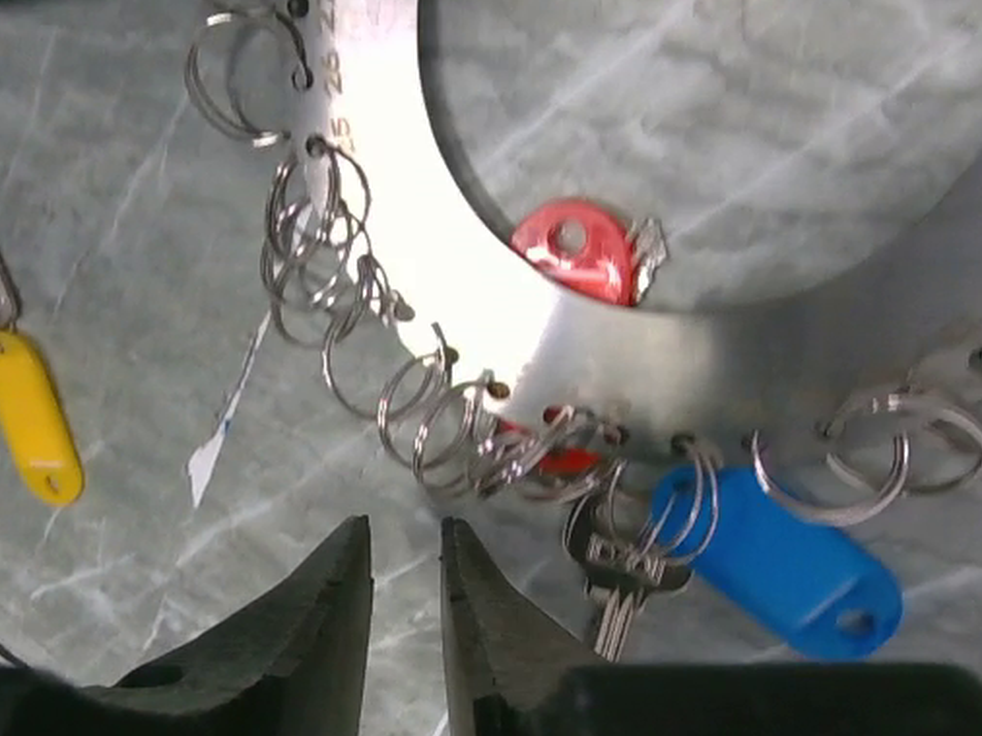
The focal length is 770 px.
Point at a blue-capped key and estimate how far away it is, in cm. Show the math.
Position in the image: (800, 575)
Endpoints: (668, 476), (886, 642)
Span in pixels = √((886 - 668)² + (642 - 476)²) = 274 px
Real span ≈ 4.9 cm
Depth = focal length × real span / span in pixels = 770 × 4.9 / 274 = 13.8 cm
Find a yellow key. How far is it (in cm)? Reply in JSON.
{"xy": [20, 391], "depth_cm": 19.4}
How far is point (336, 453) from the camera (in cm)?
16.8
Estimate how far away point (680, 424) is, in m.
0.136
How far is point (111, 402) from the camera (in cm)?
18.8
